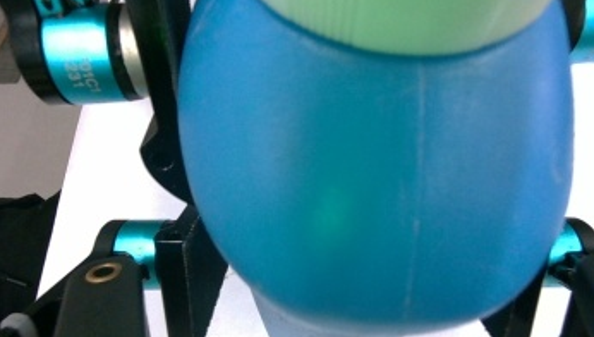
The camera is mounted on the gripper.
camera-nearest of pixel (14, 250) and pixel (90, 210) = pixel (90, 210)
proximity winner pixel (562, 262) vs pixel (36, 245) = pixel (562, 262)
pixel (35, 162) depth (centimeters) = 74
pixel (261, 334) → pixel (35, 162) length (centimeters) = 74
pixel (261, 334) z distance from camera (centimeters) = 22
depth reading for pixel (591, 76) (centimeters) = 33
